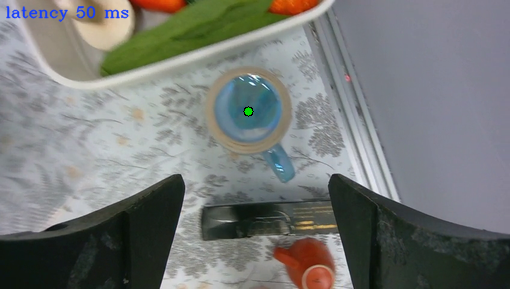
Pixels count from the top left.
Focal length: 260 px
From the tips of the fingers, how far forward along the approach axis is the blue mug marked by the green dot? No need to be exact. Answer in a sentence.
Counting only the direction the gripper points, the blue mug marked by the green dot is ahead of the jaw tips by 4 inches.
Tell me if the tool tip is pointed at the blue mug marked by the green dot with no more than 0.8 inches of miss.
no
